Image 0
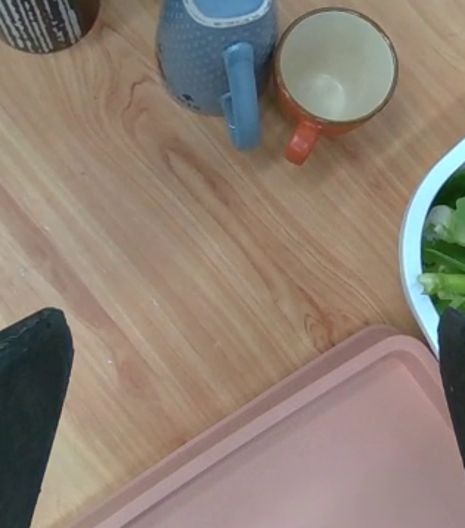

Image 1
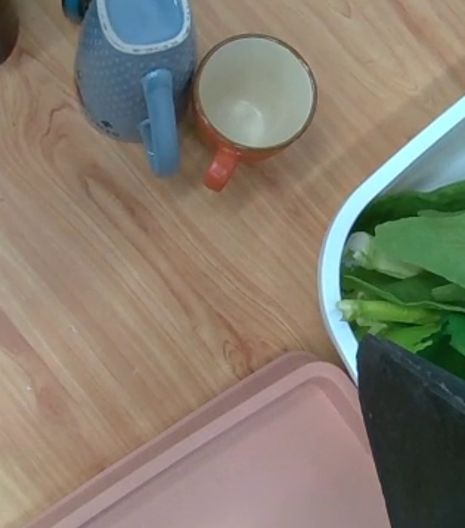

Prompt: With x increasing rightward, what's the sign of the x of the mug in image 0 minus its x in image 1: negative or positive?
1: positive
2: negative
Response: 1

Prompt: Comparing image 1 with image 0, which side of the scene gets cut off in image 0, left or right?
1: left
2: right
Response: 2

